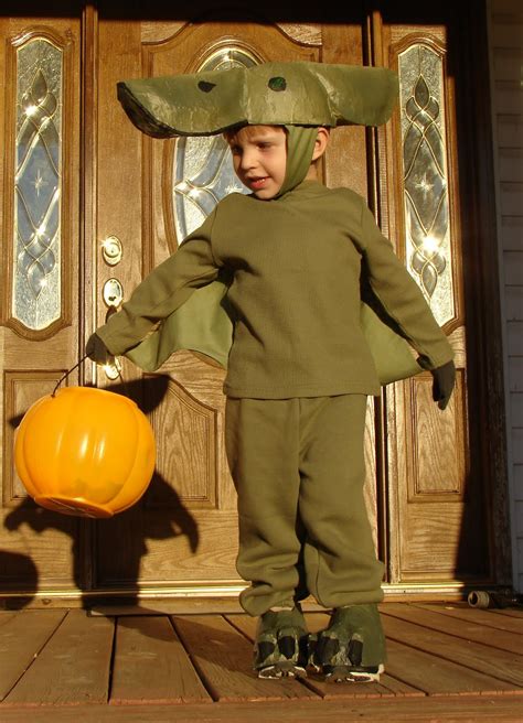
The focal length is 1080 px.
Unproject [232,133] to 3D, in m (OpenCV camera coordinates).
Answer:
(-0.08, -0.61, 2.91)

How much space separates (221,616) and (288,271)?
5.98 ft

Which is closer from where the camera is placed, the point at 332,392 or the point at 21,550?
the point at 332,392

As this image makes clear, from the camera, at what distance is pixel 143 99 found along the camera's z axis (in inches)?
114

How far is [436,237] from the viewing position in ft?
15.8

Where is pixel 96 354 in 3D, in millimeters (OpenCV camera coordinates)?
(-459, -20, 3016)

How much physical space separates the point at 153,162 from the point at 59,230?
1.68ft

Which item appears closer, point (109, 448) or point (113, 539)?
point (109, 448)

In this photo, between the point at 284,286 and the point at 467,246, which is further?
the point at 467,246

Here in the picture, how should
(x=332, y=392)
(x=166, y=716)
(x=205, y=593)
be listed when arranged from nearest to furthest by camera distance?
(x=166, y=716)
(x=332, y=392)
(x=205, y=593)

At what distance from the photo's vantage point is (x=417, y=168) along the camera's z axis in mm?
4832

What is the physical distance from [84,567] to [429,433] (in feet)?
5.15

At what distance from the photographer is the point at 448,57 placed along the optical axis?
491cm

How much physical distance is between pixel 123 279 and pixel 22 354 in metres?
0.53

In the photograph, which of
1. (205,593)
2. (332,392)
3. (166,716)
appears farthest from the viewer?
(205,593)

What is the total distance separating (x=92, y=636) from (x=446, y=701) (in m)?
1.51

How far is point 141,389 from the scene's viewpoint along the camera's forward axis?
4.61 metres

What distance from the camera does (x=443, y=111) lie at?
488cm

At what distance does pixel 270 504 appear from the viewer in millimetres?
2857

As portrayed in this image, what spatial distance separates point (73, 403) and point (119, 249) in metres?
1.62

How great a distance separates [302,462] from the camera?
2859 millimetres

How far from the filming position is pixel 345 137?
4836 millimetres

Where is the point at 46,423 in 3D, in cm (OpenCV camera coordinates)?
(-62, 18, 315)
